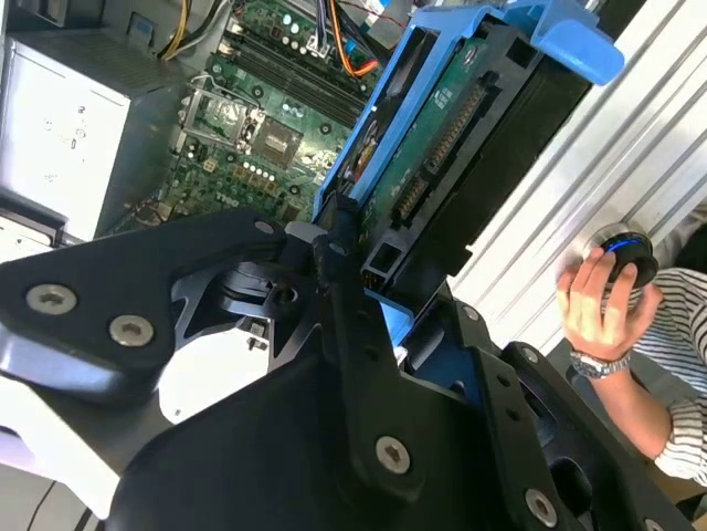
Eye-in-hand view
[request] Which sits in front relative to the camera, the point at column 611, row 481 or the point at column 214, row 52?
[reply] The point at column 611, row 481
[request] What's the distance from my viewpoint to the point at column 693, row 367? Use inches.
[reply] 29 inches
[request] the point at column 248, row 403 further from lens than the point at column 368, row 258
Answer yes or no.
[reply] No
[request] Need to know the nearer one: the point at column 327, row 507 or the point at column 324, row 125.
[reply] The point at column 327, row 507
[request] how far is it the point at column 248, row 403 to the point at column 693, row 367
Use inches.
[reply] 35 inches
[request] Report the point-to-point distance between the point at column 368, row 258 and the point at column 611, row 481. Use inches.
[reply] 3 inches
